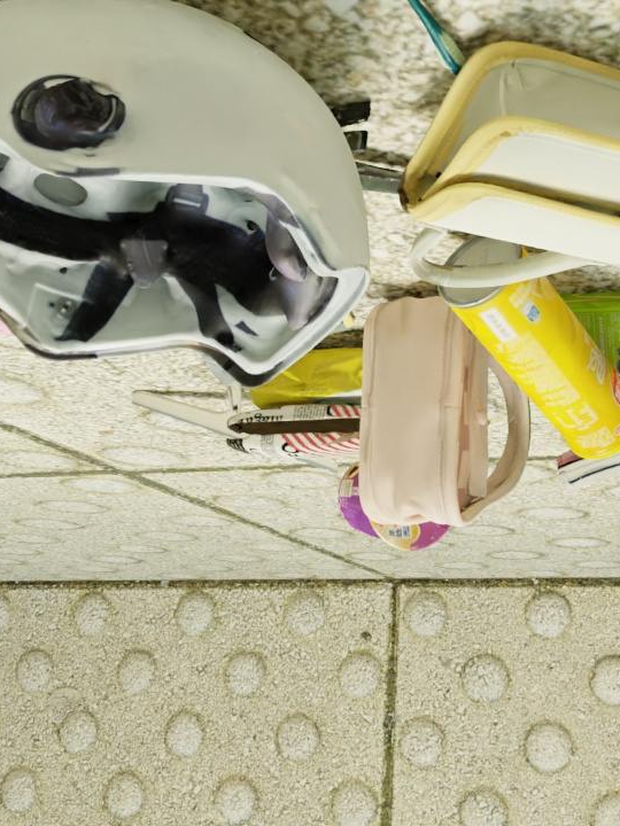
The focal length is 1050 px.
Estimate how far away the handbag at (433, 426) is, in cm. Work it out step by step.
Endpoints: (439, 297), (439, 523)
Real size ≈ 20.2 cm
Size in the image = 523 - 297 = 226 px
Depth = focal length * real size / size in the image = 1050 * 20.2 / 226 = 93.8 cm
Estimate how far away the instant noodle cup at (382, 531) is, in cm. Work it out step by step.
Endpoints: (342, 476), (439, 540)
Real size ≈ 12.4 cm
Size in the image = sqrt((439 - 342)^2 + (540 - 476)^2) = 116 px
Depth = focal length * real size / size in the image = 1050 * 12.4 / 116 = 112.2 cm
